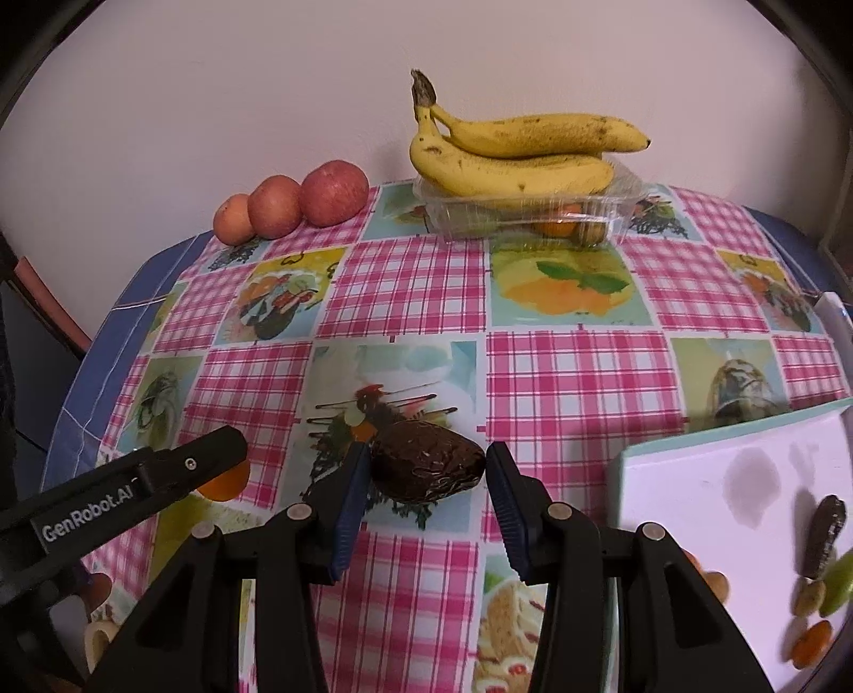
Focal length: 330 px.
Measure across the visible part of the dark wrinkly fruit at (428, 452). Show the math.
True span: about 3.0 cm
Endpoints: (428, 422), (428, 501)
Span in the image = 501 - 422 = 79 px
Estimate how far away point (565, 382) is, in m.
0.17
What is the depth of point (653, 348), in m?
0.17
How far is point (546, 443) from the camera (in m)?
0.16
